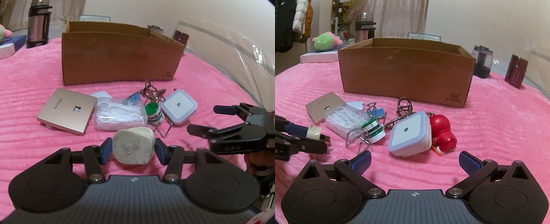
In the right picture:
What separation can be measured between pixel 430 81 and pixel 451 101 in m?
0.072

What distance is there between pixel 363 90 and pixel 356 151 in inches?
7.70

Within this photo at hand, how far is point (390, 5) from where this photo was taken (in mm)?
1637

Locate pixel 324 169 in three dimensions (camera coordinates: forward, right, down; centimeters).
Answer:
(7.1, -5.9, 3.7)

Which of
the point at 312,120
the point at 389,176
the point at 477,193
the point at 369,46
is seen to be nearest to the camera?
the point at 477,193

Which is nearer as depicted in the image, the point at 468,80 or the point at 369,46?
the point at 468,80

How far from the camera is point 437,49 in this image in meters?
0.437

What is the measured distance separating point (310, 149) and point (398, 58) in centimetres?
24.0

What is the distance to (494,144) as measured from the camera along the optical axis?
8.62 inches

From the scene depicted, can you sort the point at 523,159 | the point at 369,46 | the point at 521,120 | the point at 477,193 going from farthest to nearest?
the point at 369,46, the point at 521,120, the point at 523,159, the point at 477,193

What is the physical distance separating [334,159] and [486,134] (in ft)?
0.906

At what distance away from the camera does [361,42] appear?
1.253ft

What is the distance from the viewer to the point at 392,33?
1.907 meters

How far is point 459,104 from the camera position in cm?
31.9

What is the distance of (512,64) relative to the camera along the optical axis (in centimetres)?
56.8

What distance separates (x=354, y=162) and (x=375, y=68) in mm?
254

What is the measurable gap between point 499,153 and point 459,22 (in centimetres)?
135.3

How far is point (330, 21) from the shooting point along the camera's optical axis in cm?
140.7

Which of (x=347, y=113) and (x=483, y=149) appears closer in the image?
(x=483, y=149)

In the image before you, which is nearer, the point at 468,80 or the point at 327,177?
the point at 327,177

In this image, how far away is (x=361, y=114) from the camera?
0.771 feet

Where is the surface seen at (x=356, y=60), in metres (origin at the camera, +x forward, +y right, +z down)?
(0.294, -0.136, -0.125)

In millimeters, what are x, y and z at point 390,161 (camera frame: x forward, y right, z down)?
(186, -32, 70)
